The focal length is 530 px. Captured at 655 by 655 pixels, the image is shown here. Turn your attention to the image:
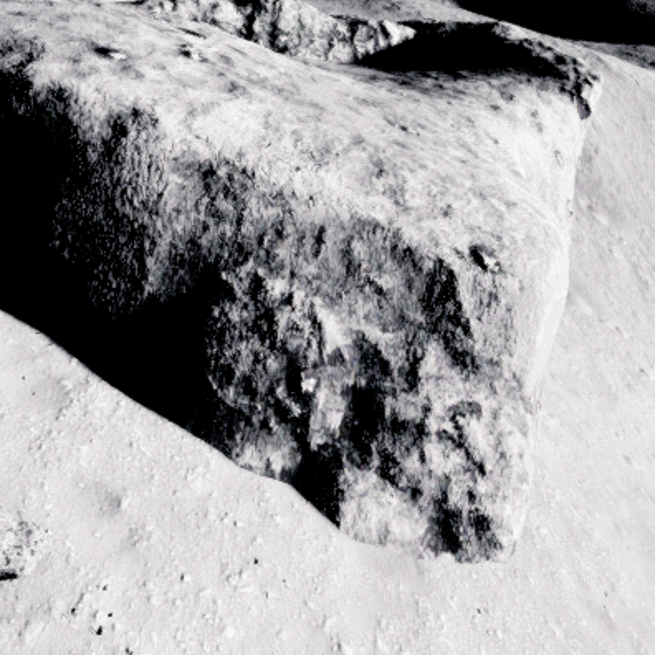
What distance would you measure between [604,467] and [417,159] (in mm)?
7052

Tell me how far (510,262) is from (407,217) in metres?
1.56

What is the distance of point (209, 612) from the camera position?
4594mm

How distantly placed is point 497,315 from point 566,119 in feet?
42.1

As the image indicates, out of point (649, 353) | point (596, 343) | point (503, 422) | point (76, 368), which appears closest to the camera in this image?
point (76, 368)

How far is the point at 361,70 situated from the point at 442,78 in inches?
113

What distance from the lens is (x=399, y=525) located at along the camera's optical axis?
618cm

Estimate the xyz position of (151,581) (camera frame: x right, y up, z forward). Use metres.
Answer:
(-1.47, -2.10, 4.56)

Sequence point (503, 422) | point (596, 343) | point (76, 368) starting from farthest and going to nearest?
point (596, 343) > point (503, 422) > point (76, 368)

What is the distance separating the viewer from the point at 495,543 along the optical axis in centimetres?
674

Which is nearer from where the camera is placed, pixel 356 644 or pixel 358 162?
pixel 356 644

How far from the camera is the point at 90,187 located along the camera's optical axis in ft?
19.8

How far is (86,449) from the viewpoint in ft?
17.0

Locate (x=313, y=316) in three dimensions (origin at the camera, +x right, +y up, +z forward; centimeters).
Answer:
(-17, 15, 629)

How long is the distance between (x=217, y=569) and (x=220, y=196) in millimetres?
4004

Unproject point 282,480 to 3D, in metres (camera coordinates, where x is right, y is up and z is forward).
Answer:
(-0.51, -1.69, 6.06)

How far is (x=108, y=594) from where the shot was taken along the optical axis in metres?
4.32

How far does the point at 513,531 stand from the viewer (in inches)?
270

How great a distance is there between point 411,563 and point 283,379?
96.9 inches

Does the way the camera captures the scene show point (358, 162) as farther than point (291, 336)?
Yes

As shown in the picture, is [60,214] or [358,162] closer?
[60,214]

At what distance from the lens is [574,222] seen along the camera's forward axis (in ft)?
93.1

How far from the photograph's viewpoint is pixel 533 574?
6966mm
